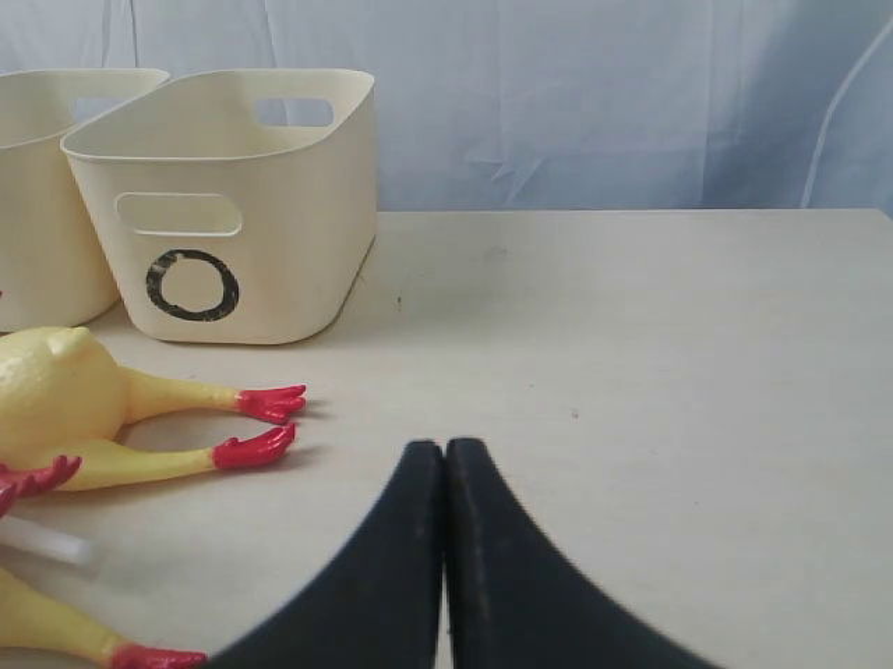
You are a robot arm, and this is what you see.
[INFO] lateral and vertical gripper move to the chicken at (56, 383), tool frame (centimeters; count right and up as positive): [-19.7, -9.2]
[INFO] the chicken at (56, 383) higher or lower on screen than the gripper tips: higher
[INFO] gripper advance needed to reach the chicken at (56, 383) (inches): 8.8
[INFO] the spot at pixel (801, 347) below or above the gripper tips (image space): above
